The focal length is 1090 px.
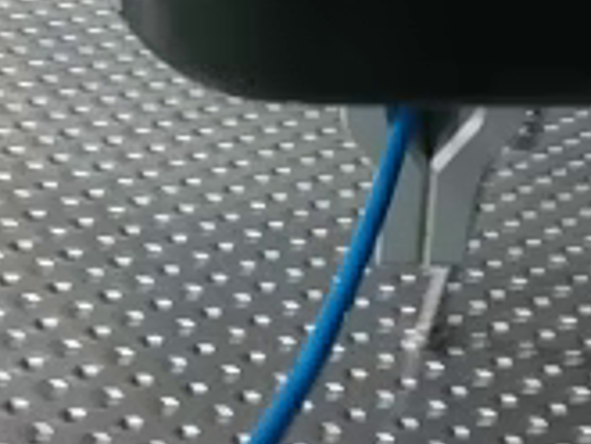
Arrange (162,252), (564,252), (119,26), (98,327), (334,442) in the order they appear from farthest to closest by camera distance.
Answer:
1. (119,26)
2. (564,252)
3. (162,252)
4. (98,327)
5. (334,442)

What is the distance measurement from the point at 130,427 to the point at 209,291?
7.2 centimetres

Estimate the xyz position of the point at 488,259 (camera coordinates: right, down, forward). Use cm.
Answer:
(8.7, 1.7, 48.9)

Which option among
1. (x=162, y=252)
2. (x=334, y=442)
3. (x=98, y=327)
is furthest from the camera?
(x=162, y=252)

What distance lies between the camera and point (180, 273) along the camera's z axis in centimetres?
45.2

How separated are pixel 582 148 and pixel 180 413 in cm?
28.0

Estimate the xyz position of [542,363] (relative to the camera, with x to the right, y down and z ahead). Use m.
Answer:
(0.101, 0.058, 0.444)

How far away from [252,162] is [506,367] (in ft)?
0.51

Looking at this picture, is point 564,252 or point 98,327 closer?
point 98,327

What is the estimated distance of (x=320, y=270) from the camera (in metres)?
0.47

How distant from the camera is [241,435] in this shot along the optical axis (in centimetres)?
39.4

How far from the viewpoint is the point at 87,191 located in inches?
19.01

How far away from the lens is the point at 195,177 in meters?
0.50

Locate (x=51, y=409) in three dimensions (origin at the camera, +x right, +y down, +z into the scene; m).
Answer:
(-0.085, 0.066, 0.390)

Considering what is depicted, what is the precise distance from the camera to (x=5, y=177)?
0.48m

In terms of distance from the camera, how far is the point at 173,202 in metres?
0.49

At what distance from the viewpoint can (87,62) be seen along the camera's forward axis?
0.56 m

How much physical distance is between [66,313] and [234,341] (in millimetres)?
66

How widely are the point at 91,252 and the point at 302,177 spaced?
0.365 ft

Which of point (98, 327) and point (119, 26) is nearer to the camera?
point (98, 327)

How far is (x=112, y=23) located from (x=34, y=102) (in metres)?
0.09

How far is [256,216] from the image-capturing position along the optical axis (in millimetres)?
487

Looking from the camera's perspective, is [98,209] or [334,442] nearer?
[334,442]
